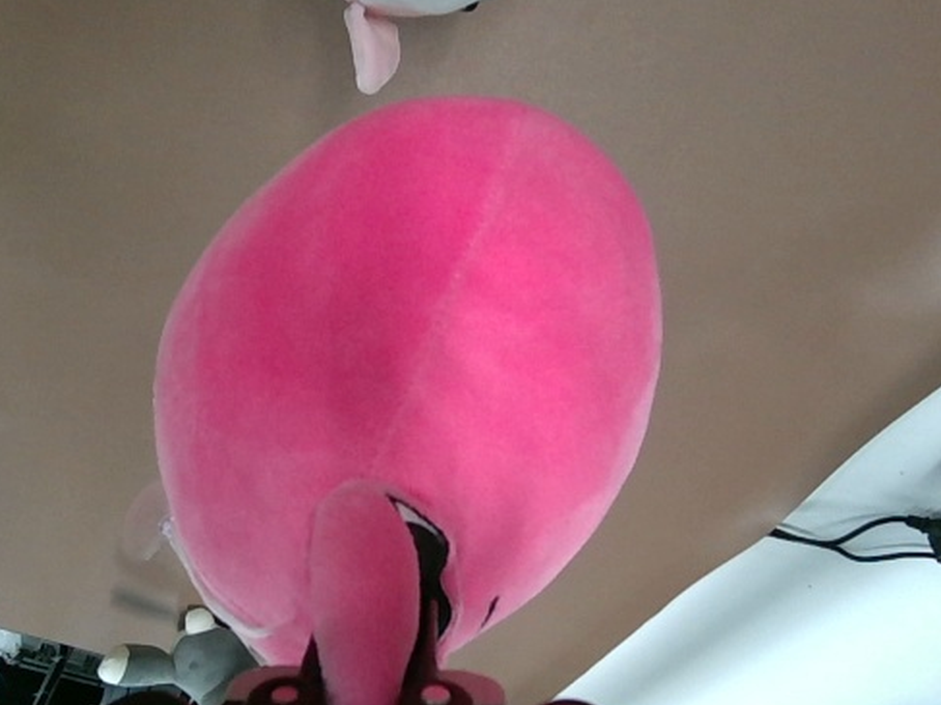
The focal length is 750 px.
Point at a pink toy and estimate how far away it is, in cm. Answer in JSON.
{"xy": [412, 338], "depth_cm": 17.0}
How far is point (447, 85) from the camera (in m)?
0.495
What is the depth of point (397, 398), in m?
0.165
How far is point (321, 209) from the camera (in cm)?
18.7
